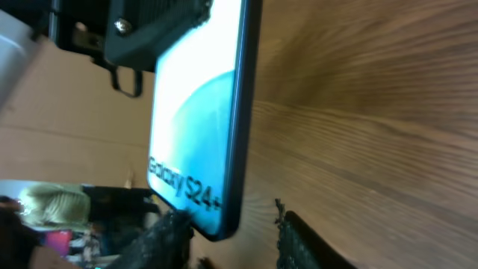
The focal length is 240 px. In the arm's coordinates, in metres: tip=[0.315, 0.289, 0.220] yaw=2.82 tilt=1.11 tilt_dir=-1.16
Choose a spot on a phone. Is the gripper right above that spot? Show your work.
Phone: pixel (206, 66)
Spot straight below the gripper: (236, 222)
Gap right in the picture ≈ 0.014 m (as if seen from straight overhead; perspective puts the point's pixel left of the landing spot)
Gap up in the picture ≈ 0.054 m
Picture right, in the arm's axes = (cos(yaw), sin(yaw)) = (cos(2.82), sin(2.82)) = (-0.949, 0.316)
Picture up, in the arm's axes = (-sin(yaw), cos(yaw)) = (-0.316, -0.949)
Move = gap right * picture right + gap up * picture up = 0.014 * (-0.949, 0.316) + 0.054 * (-0.316, -0.949) = (-0.030, -0.047) m
Target = tip + move = (0.315, 0.289) + (-0.030, -0.047) = (0.285, 0.242) m
Distance to move = sqrt((-0.030)^2 + (-0.047)^2) = 0.056 m
Lined up (within 0.02 m)? 0.056 >= 0.02, so no
